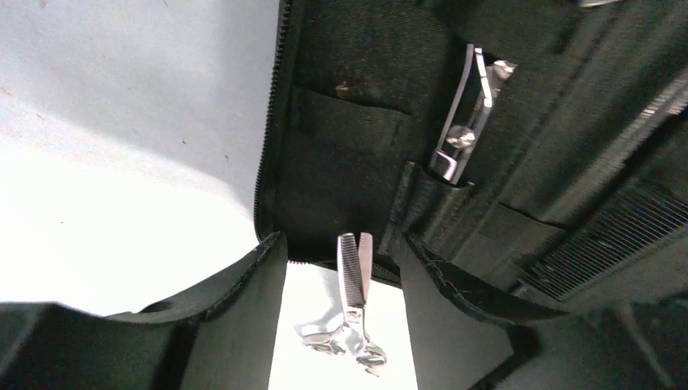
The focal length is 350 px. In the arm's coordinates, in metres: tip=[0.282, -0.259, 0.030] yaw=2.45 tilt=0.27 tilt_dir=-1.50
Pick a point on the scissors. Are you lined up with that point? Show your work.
Scissors: at (354, 256)
Spot straight below the gripper: (346, 227)
Gap right in the image: about 0.005 m
Gap up in the image: about -0.011 m
Image right, in the arm's axes = (cos(yaw), sin(yaw)) = (cos(2.45), sin(2.45)) = (-0.770, 0.638)
Image up, in the arm's axes = (-sin(yaw), cos(yaw)) = (-0.638, -0.770)
Move = gap right * image right + gap up * image up = 0.005 * (-0.770, 0.638) + (-0.011) * (-0.638, -0.770) = (0.003, 0.012) m
Target = tip + move = (0.282, -0.259) + (0.003, 0.012) = (0.285, -0.247) m
Distance to move = sqrt(0.003^2 + 0.012^2) = 0.012 m
Lined up (within 0.02 m)? 0.012 < 0.02, so yes
